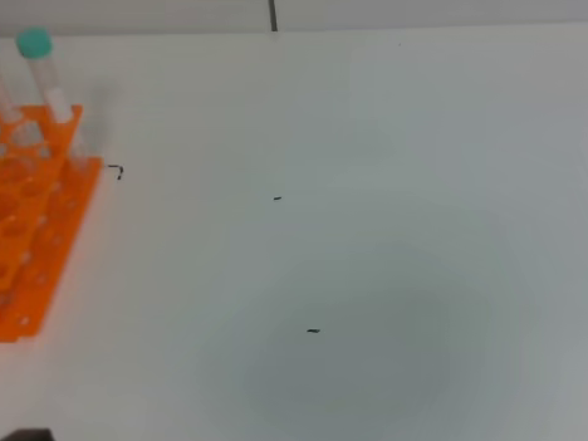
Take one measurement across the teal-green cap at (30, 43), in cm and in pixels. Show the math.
Actual span ~ 2.1 cm
Endpoints: (18, 48), (49, 38)
Span in pixels = sqrt((49 - 18)**2 + (48 - 38)**2) = 33 px
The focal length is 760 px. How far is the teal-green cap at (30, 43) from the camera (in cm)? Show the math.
Distance = focal length * actual span / span in pixels = 760 * 2.1 / 33 = 48.4 cm
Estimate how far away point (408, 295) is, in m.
0.487
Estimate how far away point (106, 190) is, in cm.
56.5
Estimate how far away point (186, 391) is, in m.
0.445
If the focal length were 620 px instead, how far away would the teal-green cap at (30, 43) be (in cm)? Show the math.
Distance = focal length * actual span / span in pixels = 620 * 2.1 / 33 = 39.5 cm
